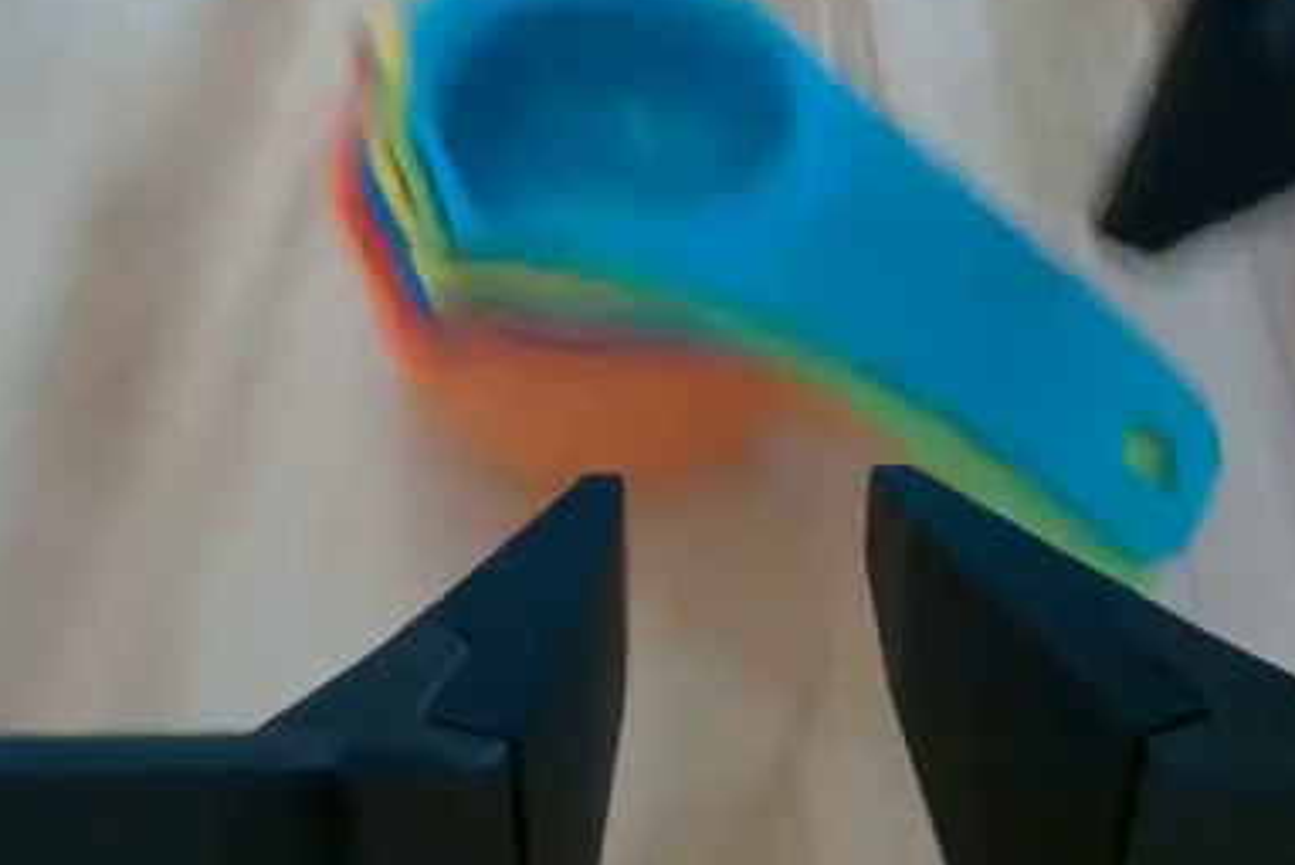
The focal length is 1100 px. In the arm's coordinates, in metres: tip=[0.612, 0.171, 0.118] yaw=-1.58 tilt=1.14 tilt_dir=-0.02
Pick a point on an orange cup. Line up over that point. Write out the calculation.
Orange cup: at (561, 412)
Where the gripper would land: (700, 855)
Gap right in the image ≈ -0.023 m
Gap up in the image ≈ 0.053 m
Image right, in the arm's axes = (cos(yaw), sin(yaw)) = (cos(-1.58), sin(-1.58)) = (-0.009, -1.000)
Image up, in the arm's axes = (-sin(yaw), cos(yaw)) = (1.000, -0.009)
Move = gap right × image right + gap up × image up = -0.023 × (-0.009, -1.000) + 0.053 × (1.000, -0.009) = (0.053, 0.023) m
Goal = tip + move = (0.612, 0.171) + (0.053, 0.023) = (0.665, 0.194) m
Distance to move = √(0.053² + 0.023²) = 0.058 m
Lined up to begin with (within 0.02 m)? 0.058 ≥ 0.02, so no
